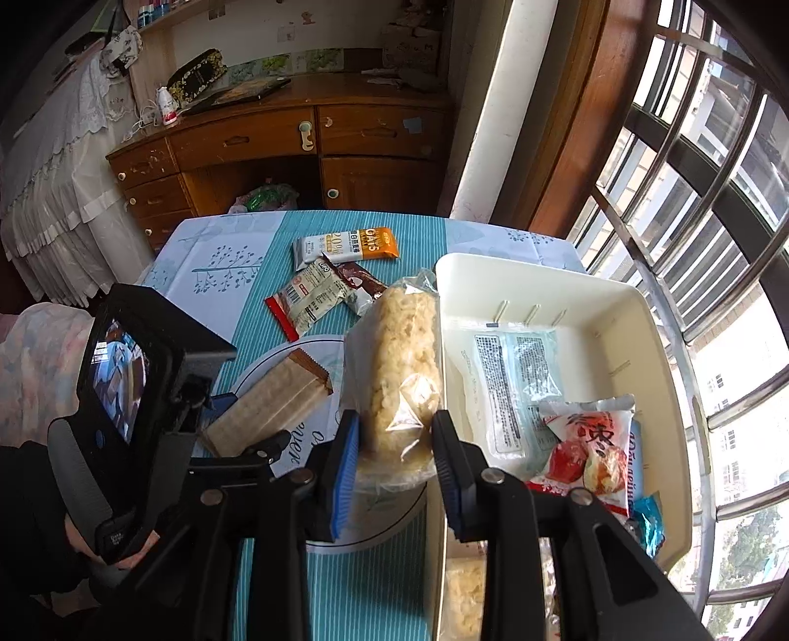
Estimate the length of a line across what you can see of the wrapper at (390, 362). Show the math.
Physical size: about 9.2 cm
Edge pixels: (389, 286), (393, 491)
Size in pixels = sqrt((393 - 389)^2 + (491 - 286)^2) = 205 px
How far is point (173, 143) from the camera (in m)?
0.59
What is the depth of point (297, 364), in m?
0.26
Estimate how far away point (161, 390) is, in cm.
8.4
